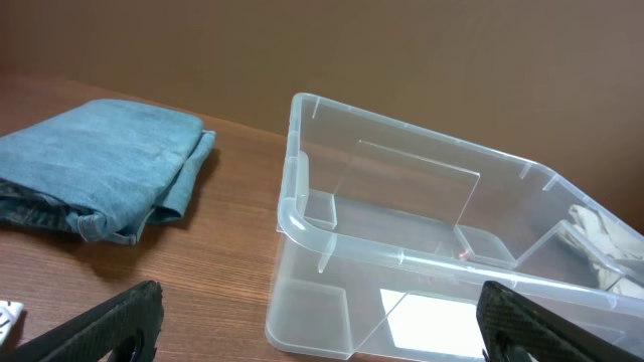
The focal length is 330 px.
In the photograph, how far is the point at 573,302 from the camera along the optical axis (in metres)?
0.22

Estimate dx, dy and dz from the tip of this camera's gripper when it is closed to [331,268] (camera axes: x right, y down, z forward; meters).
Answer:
(0.006, 0.021, 0.111)

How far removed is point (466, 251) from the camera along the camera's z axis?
1.506 feet

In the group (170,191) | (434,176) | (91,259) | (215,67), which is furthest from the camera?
(215,67)

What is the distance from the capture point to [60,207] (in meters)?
0.25

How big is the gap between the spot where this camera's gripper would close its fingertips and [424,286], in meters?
0.14

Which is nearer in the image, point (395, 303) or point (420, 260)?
point (420, 260)

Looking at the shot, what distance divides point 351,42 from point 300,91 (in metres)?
0.12

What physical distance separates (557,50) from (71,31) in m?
0.79

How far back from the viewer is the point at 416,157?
44.7cm

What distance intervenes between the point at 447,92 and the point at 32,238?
0.60 metres

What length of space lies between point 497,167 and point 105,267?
18.92 inches

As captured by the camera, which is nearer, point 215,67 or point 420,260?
point 420,260

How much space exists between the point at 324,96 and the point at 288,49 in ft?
0.32

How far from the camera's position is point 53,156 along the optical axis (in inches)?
11.84

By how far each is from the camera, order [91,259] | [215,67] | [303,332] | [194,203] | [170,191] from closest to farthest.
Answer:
[303,332]
[91,259]
[170,191]
[194,203]
[215,67]

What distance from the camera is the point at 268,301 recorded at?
0.966 ft

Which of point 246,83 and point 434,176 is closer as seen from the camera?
point 434,176

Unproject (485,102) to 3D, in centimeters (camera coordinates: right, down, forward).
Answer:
(29.9, -14.7, 59.8)

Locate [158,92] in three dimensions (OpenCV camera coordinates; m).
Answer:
(-0.282, -0.154, 0.555)

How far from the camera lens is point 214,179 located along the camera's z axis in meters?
0.43

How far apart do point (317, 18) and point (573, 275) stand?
0.49 m

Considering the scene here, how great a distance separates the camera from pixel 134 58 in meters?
0.52

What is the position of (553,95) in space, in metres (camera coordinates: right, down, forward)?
(0.426, -0.160, 0.596)

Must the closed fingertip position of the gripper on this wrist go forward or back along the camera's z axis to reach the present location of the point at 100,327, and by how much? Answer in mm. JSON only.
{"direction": "back", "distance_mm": 26}

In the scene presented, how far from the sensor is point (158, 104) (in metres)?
0.56

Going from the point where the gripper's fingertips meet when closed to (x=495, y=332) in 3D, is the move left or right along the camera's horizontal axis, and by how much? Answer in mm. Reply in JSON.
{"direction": "right", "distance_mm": 47}
